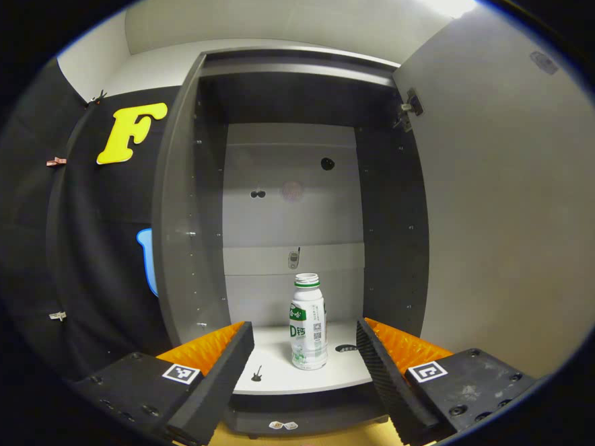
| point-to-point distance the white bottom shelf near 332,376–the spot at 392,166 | 44.3cm |
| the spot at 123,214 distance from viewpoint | 54.4cm |
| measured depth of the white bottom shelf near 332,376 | 26.1cm |
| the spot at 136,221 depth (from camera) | 55.6cm |
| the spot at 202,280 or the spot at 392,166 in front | the spot at 202,280 |
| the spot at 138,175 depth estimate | 57.1cm |
